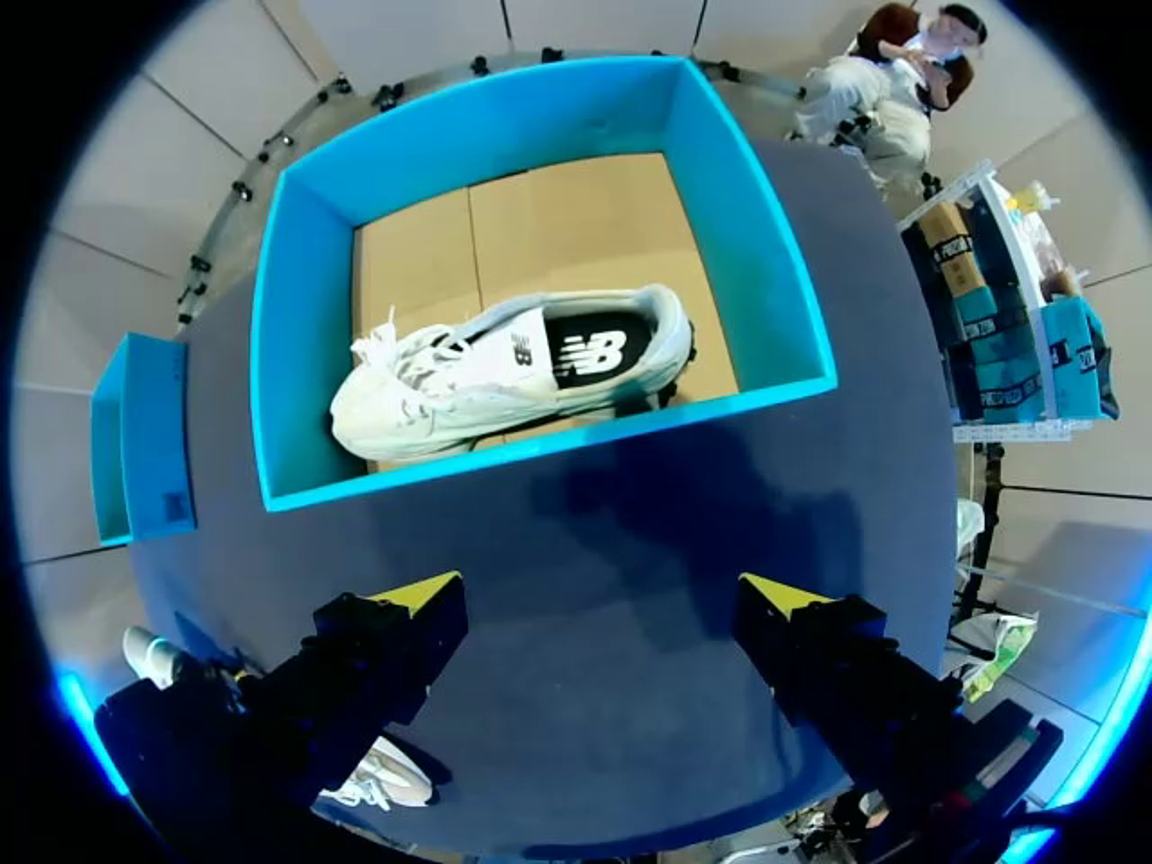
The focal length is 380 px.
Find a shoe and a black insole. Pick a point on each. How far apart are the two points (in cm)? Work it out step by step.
Shoe: pixel (542, 359), depth ≈ 21.4 cm
Black insole: pixel (594, 346), depth ≈ 27.4 cm
Gap in the image plane ≈ 3.7 cm
Depth gap = 27.4 - 21.4 = 6.0 cm
Total distance = √(gap in the image plane² + depth gap²) = √(3.7² + 6.0²) = 7.0 cm
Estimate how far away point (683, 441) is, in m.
0.322
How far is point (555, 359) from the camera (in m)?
0.271
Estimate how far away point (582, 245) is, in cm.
32.0
